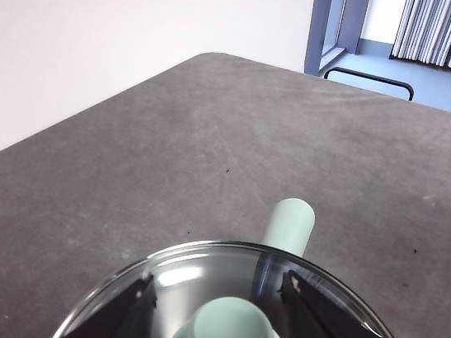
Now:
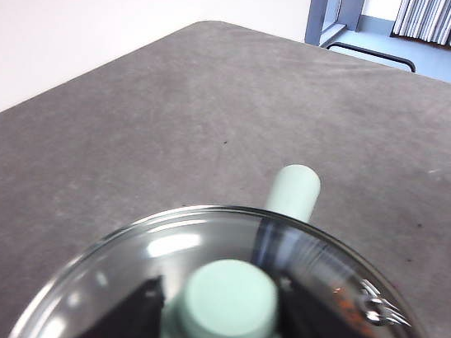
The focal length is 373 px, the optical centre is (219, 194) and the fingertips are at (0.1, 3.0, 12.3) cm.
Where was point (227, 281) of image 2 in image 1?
[227, 318]
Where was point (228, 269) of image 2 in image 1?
[229, 306]
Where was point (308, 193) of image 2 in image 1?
[303, 226]
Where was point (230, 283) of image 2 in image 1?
[229, 319]
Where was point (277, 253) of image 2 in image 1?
[275, 284]
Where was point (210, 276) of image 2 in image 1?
[213, 313]
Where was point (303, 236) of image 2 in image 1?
[300, 269]
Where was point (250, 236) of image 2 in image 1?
[250, 268]
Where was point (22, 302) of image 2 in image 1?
[36, 328]
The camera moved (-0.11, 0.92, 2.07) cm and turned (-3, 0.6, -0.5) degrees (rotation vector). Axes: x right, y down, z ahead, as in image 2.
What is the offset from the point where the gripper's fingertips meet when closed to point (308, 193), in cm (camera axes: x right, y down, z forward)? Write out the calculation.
Match in image 1: (303, 226)
Lens distortion: small, but the shift is too small to rely on once the turn is undone
Depth ≈ 22.7 cm
Right of the camera = (x - centre x) * depth / focal length = (308 - 219) * 22.7 / 373 = 5.4 cm
Down from the camera = (y - centre y) * depth / focal length = (193 - 194) * 22.7 / 373 = -0.1 cm
From the fingertips = (right, down, depth) - fingertips = (5.4, -0.1, 22.7) - (0.1, 3.0, 12.3) = (5.3, -3.1, 10.4) cm
Would the fingertips close on that exact spot? no
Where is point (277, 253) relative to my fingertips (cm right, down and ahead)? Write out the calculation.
Match in image 1: (275, 284)
Lens distortion: small
Without the rotation = (275, 284) rotated by (3, -0.6, 0.5) degrees = (270, 264)
Parallax in y = 264 - 253 = 11 px
Pixels from centre = 264 - 194 = 70 px
Depth = (focal length * move down - pixels from centre * move ahead) / parallax = (373 * 0.92 - 70 * 2.07) / 11 = (343.16 - 144.9) / 11 = 198.26 / 11 = 18.0 cm
Right of the camera = (x - centre x) * depth / focal length = (277 - 219) * 18.0 / 373 = 2.8 cm
Down from the camera = (y - centre y) * depth / focal length = (253 - 194) * 18.0 / 373 = 2.8 cm
From the fingertips = (right, down, depth) - fingertips = (2.8, 2.8, 18.0) - (0.1, 3.0, 12.3) = (2.7, -0.2, 5.7) cm
Would the fingertips close on that exact spot? no
